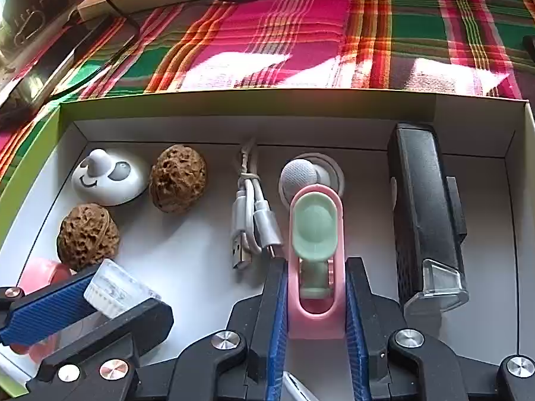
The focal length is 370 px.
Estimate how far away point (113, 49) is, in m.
0.284
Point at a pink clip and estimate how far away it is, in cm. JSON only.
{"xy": [312, 319], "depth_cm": 10.6}
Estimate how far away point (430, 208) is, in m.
0.112
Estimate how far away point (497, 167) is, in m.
0.145
